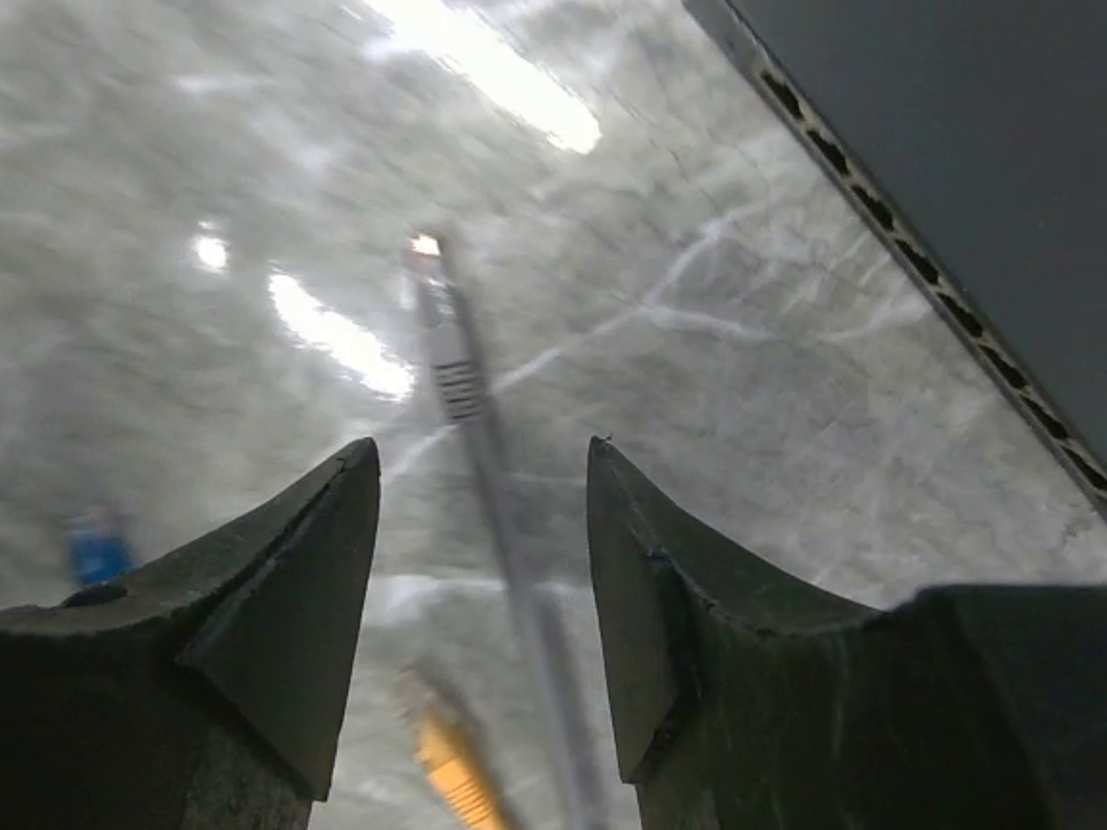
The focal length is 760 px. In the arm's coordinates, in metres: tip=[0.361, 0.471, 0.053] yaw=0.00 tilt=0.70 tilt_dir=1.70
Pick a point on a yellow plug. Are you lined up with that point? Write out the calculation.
Yellow plug: at (445, 753)
Spot straight below the gripper: (499, 415)
Error right in the image ≈ -0.012 m
Error up in the image ≈ -0.085 m
Image right, in the arm's axes = (cos(yaw), sin(yaw)) = (cos(0.00), sin(0.00)) = (1.000, 0.000)
Image up, in the arm's axes = (-sin(yaw), cos(yaw)) = (0.000, 1.000)
Move = error right × image right + error up × image up = -0.012 × (1.000, 0.000) + (-0.085) × (0.000, 1.000) = (-0.012, -0.085) m
Goal = tip + move = (0.361, 0.471) + (-0.012, -0.085) = (0.349, 0.386) m
Distance to move = √((-0.012)² + (-0.085)²) = 0.086 m
Lined up (within 0.02 m)? 0.086 ≥ 0.02, so no
